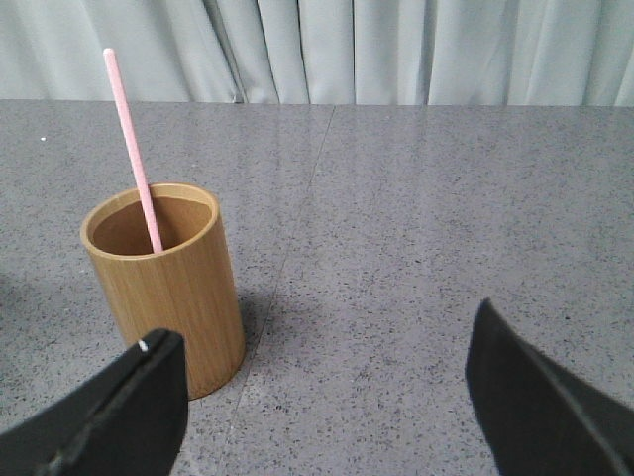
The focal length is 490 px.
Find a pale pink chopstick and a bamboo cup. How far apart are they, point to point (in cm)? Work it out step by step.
Pale pink chopstick: at (109, 54), depth: about 30.6 cm
Bamboo cup: at (179, 290), depth: about 28.6 cm
Gap across the image: about 15.2 cm
Depth gap = 30.6 - 28.6 = 2.0 cm
Straight-line distance = sqrt(gap across the image^2 + depth gap^2) = sqrt(15.2^2 + 2.0^2) = 15.3 cm
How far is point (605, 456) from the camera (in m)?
0.063
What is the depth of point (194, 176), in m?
0.598
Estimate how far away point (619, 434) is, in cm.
6.8
